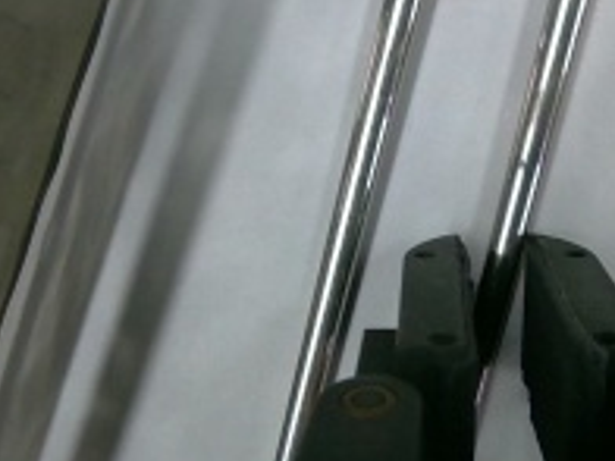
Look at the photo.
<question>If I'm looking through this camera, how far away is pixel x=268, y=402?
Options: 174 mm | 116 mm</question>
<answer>116 mm</answer>
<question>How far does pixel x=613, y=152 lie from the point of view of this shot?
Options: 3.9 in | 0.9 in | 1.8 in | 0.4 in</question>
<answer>3.9 in</answer>
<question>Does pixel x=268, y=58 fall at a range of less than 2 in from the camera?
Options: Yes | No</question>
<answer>No</answer>
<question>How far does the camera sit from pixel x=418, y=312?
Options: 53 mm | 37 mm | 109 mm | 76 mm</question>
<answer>76 mm</answer>
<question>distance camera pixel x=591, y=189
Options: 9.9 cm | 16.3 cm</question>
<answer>9.9 cm</answer>
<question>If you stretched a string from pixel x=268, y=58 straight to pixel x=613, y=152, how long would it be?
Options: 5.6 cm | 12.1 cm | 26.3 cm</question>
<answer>5.6 cm</answer>
